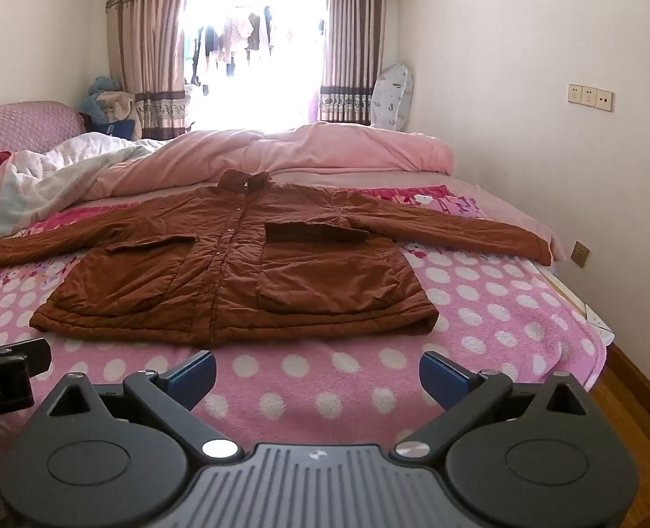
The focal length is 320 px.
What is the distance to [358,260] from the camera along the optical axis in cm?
47.1

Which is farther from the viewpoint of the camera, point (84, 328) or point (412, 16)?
point (412, 16)

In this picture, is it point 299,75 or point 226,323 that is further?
point 299,75

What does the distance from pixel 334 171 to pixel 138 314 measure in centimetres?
85.1

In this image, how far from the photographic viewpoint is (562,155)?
1.075 metres

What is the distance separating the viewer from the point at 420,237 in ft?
1.880

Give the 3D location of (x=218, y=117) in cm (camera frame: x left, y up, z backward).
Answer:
(101.1, 142.5, -282.9)

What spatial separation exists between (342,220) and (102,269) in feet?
1.403

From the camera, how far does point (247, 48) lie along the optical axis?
2.587 meters

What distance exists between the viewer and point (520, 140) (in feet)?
4.317

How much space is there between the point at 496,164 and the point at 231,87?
2502mm

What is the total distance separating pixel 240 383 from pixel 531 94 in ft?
5.442

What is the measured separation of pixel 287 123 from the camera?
2874 millimetres

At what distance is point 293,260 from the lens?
1.525ft

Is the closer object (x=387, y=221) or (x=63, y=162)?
(x=387, y=221)

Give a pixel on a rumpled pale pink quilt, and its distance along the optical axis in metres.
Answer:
(316, 152), 1.099 metres

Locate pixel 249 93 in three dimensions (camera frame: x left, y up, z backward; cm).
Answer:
(71.9, 165.4, -281.0)

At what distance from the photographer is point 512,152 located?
1.387 m
